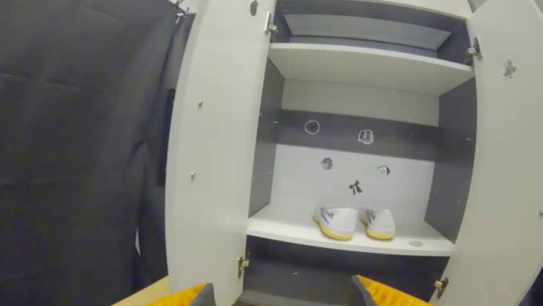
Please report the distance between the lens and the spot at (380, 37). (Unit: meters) It's roughly 0.668 meters from the lens.
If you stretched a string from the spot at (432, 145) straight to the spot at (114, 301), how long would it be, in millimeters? Estimated: 1509 millimeters.
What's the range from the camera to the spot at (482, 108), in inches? Looks like 15.4 inches.
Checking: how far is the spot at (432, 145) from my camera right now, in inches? I'd estimate 26.6 inches.
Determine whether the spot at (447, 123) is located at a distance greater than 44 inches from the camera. no
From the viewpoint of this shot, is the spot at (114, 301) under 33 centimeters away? no
